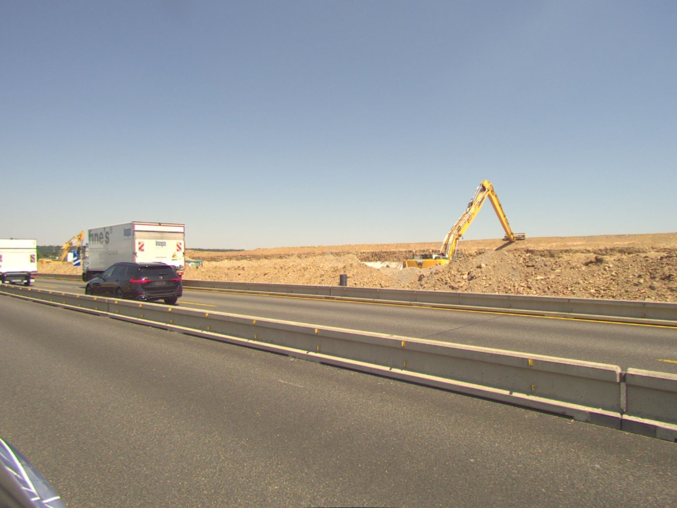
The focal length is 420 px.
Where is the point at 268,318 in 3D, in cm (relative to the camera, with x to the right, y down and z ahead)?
(-177, 161, 1084)

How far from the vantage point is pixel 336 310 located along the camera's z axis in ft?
40.8

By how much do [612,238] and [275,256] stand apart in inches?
1716

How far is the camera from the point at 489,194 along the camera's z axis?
35939mm

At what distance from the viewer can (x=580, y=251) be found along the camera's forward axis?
3531cm

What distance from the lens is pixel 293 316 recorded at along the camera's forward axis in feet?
37.6

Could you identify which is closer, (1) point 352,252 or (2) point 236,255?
(1) point 352,252

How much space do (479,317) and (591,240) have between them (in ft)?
103

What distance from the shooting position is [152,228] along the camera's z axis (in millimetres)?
19975

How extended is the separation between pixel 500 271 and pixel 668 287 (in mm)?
5701

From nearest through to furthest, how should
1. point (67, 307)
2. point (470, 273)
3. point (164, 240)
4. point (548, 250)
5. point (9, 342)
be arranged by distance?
point (9, 342), point (67, 307), point (470, 273), point (164, 240), point (548, 250)

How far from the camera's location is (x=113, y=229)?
2195cm

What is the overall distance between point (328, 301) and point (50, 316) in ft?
28.1

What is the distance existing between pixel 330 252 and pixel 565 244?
29213 millimetres

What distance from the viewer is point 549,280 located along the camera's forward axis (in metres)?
15.8

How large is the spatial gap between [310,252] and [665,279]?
48.6m

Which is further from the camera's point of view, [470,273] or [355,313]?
[470,273]

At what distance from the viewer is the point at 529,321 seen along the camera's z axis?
32.0 feet

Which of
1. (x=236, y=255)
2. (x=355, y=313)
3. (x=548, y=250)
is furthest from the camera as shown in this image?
(x=236, y=255)

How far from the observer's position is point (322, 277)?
80.1ft

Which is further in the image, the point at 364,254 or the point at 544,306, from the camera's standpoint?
the point at 364,254

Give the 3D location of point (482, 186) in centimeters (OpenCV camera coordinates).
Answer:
(1207, -552, 3493)

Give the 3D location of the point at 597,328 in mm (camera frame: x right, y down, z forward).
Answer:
(5322, 1489, 8517)
